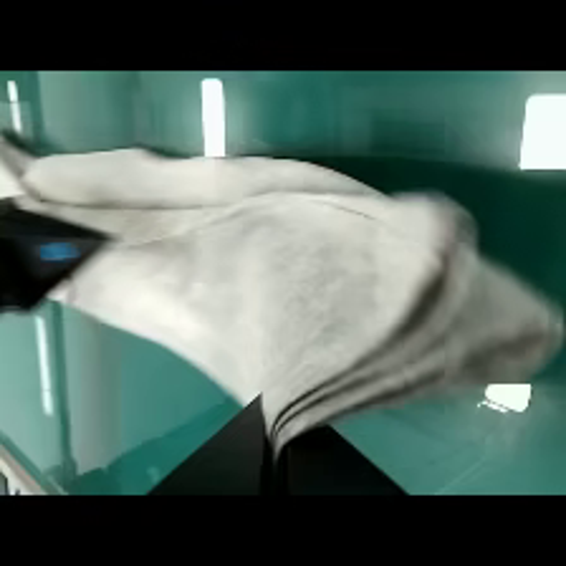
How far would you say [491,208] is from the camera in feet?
0.791

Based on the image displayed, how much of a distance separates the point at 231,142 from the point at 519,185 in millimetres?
163

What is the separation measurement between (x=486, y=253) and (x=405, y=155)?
57mm

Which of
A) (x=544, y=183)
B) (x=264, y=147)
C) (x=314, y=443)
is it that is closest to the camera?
(x=314, y=443)

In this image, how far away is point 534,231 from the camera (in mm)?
232

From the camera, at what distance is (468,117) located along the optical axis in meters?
0.240

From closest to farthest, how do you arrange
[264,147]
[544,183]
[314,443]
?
[314,443], [544,183], [264,147]

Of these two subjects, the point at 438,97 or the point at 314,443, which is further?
the point at 438,97

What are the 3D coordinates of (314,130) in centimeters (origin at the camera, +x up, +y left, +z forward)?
(9.3, -3.5, 29.3)

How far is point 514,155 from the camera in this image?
23.1 cm

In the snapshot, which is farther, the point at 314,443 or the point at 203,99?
the point at 203,99

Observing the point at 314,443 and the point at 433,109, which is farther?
the point at 433,109

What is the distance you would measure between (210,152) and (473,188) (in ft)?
0.531

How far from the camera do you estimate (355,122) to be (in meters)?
0.276

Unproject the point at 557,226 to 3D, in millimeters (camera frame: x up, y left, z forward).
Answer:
(34, -121, 226)

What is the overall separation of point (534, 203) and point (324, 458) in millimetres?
164

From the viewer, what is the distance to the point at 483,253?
0.247m

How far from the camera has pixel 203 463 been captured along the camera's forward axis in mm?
121

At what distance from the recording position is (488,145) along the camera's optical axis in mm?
237

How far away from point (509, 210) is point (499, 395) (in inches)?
3.30

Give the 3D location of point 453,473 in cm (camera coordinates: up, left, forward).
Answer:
(-8.1, -10.5, 29.3)

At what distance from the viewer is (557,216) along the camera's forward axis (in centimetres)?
22.5

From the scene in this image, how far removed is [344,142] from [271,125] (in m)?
0.049
